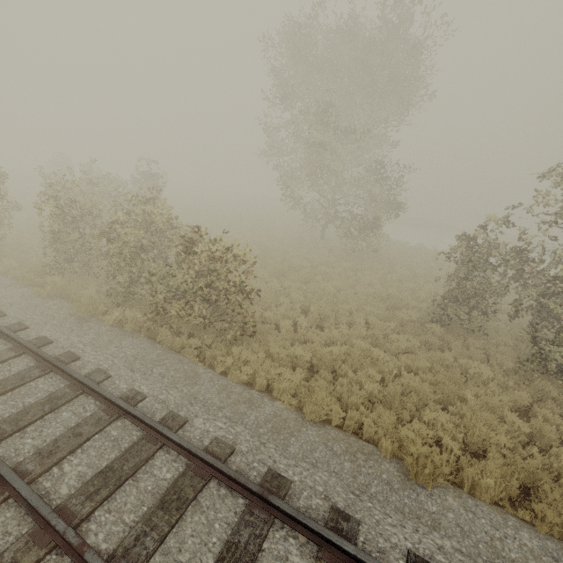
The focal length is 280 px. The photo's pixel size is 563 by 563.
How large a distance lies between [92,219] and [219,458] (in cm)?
962

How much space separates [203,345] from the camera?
309 inches

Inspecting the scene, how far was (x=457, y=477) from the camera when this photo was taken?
17.0ft

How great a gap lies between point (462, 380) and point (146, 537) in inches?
305

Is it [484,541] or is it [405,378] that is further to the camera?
[405,378]

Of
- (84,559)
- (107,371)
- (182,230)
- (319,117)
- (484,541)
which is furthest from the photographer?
(319,117)

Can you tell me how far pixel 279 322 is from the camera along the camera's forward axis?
33.1ft

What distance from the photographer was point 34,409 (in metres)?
4.86

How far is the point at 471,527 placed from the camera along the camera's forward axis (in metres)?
4.17

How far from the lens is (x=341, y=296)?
1273 centimetres

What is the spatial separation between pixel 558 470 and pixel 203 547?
691 centimetres

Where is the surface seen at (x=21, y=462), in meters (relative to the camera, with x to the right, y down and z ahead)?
(-3.73, 2.60, 4.04)

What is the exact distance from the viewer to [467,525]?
13.7ft

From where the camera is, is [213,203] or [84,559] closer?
[84,559]

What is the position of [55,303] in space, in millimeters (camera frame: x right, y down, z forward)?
(-6901, 686, 8609)

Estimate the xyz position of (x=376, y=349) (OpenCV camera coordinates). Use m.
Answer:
(2.81, 2.00, 8.27)

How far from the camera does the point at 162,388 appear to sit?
19.1ft

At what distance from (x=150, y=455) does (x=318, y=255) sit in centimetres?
1575

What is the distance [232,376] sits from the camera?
22.0 feet

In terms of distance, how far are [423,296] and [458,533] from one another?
429 inches

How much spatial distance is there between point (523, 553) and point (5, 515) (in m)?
6.90

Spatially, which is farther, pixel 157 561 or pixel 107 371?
pixel 107 371

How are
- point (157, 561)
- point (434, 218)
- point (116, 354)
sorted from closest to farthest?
point (157, 561), point (116, 354), point (434, 218)
